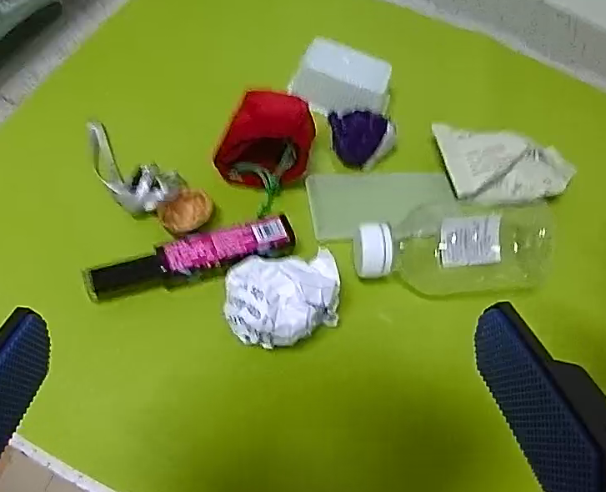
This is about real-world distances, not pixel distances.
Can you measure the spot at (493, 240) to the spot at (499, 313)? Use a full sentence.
A straight line from the spot at (493, 240) to the spot at (499, 313) would be 258 mm long.

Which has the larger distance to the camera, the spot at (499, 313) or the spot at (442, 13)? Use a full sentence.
Checking the spot at (499, 313) against the spot at (442, 13), the farther from the camera turns out to be the spot at (442, 13).

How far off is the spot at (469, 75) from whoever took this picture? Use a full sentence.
From where the picture was taken, the spot at (469, 75) is about 455 mm away.

